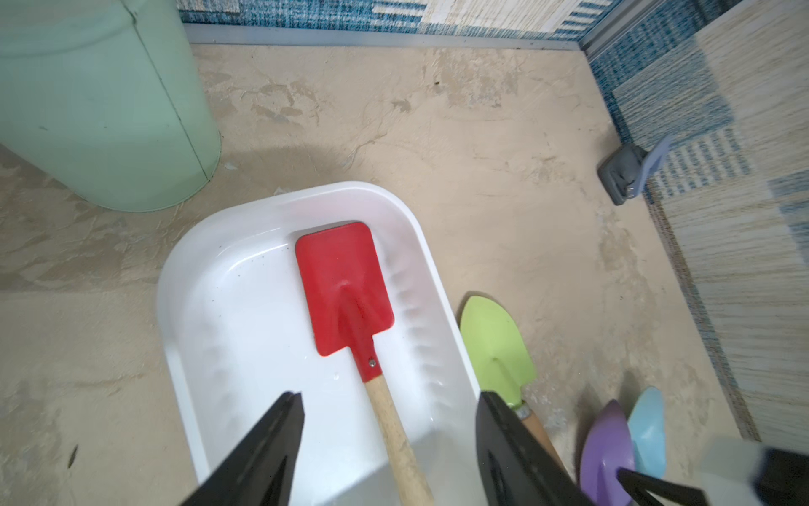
<question>left or right to line up w/ the box at (219, 333)?</question>
<answer>left</answer>
<question>How far ahead along the tool axis is the box at (219, 333) from the TCP in centimetres? Leave out the unit.</question>
<answer>9.1</answer>
